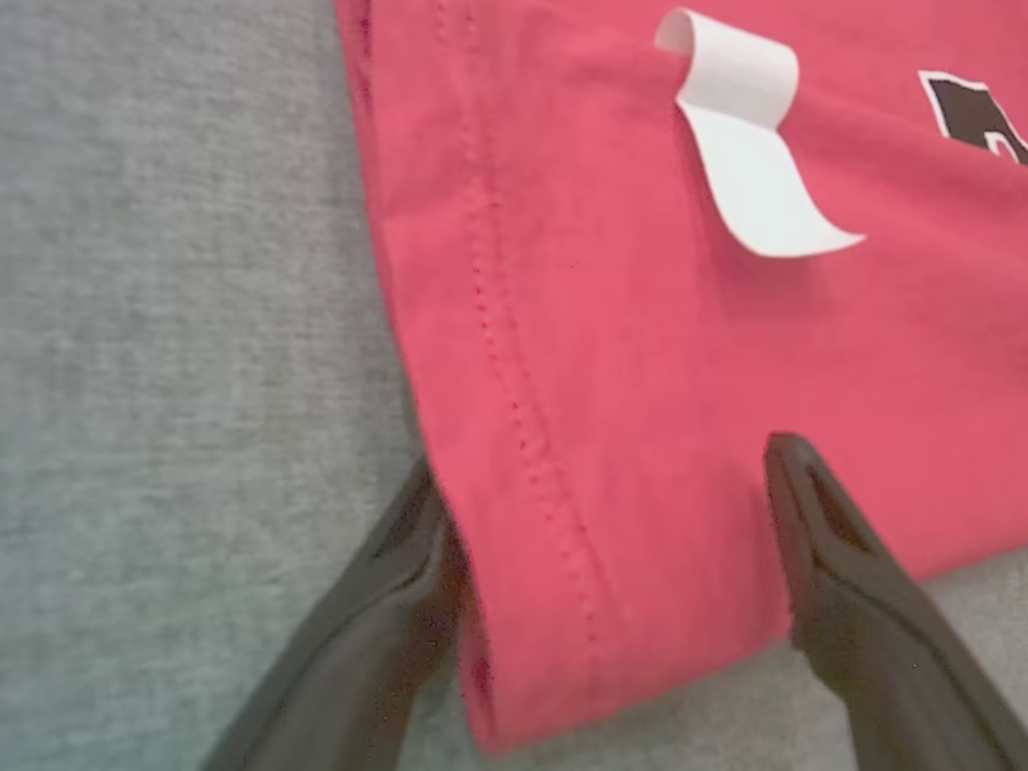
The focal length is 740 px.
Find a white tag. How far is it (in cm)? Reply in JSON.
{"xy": [741, 83], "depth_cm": 13.3}
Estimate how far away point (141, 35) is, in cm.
9.2
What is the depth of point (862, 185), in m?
0.157
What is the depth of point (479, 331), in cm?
9.9
